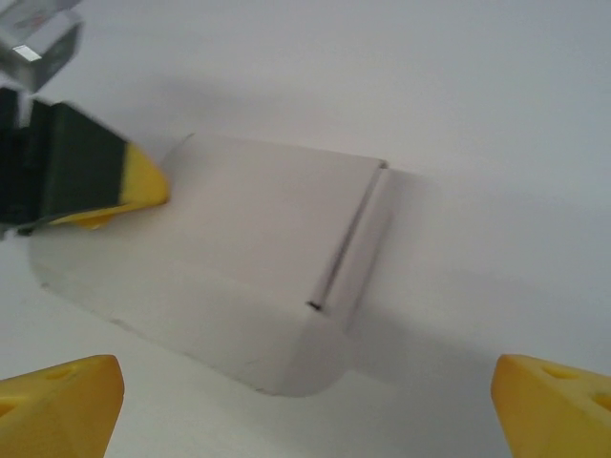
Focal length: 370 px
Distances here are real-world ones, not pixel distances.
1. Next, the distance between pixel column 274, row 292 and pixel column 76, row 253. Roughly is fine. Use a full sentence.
Measured in 3D, the distance from pixel column 274, row 292 to pixel column 76, row 253 is 5in.
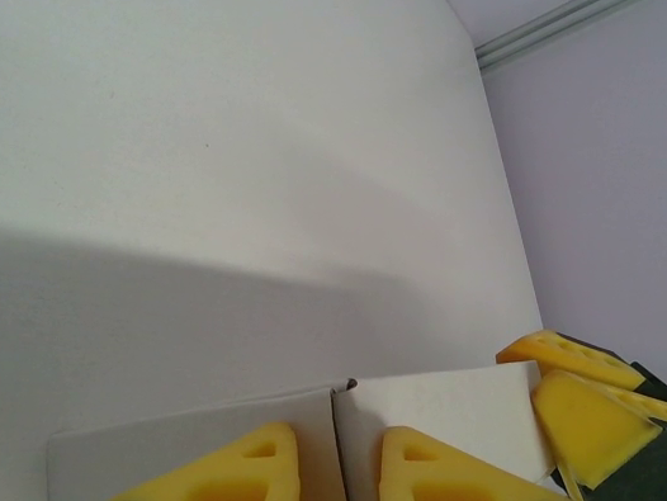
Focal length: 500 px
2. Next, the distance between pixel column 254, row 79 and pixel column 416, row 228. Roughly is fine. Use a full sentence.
Measured in 3D, the distance from pixel column 254, row 79 to pixel column 416, row 228 is 7in.
